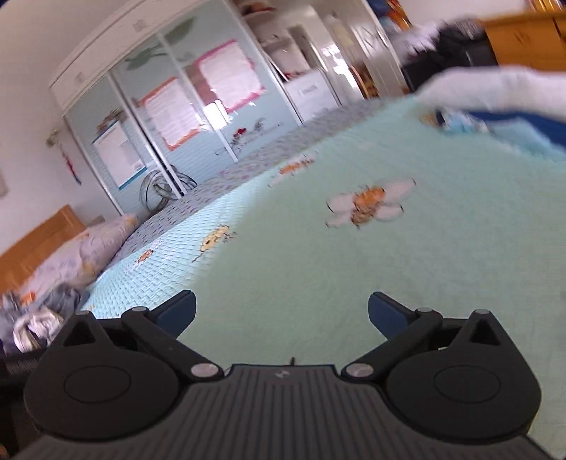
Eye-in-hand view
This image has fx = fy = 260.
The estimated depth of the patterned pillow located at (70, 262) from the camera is 1027 mm.
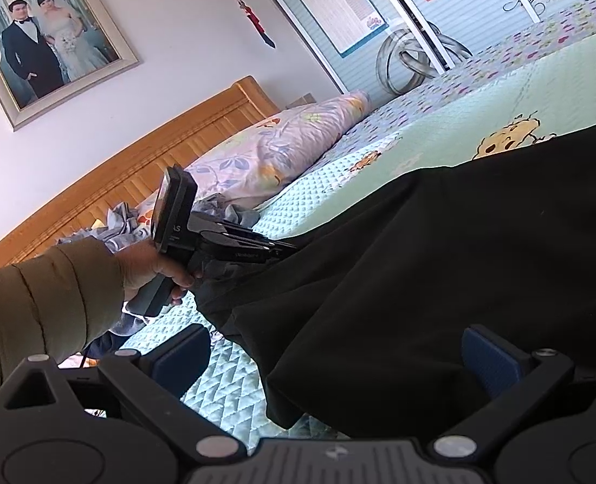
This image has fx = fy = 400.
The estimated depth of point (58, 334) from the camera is 358 mm.
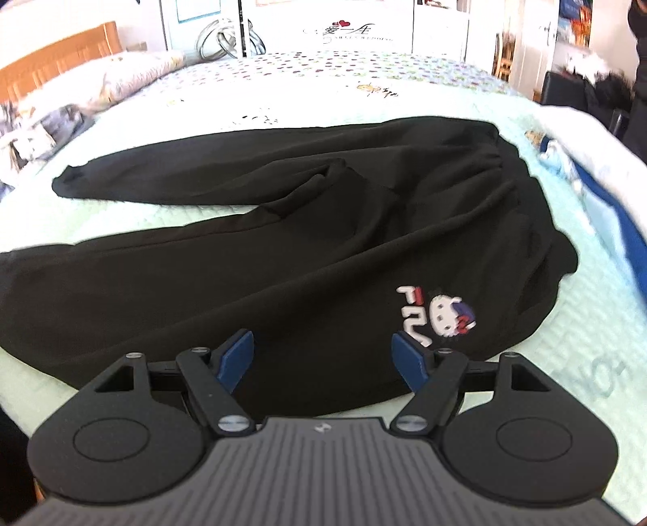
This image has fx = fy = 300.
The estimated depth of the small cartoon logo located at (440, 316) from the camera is 182 mm.
